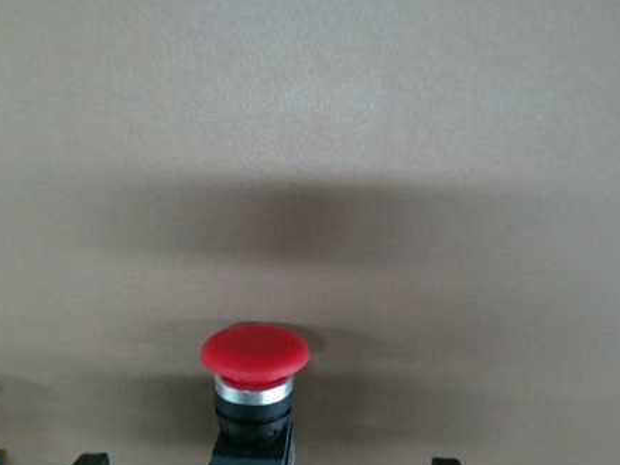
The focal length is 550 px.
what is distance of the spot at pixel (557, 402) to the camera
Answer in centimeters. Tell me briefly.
About 22.0 cm from the camera.

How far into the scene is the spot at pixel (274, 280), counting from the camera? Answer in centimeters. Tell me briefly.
About 21.7 cm.

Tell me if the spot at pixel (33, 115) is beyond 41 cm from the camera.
No

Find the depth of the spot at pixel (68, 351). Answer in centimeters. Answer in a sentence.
It's 22.4 cm away.

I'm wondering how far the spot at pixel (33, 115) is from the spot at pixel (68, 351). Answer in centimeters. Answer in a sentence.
My estimate is 9.5 cm.

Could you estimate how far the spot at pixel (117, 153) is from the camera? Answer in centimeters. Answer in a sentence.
It's roughly 21.1 cm from the lens.

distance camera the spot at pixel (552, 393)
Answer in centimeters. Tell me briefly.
Roughly 21.9 cm from the viewpoint.

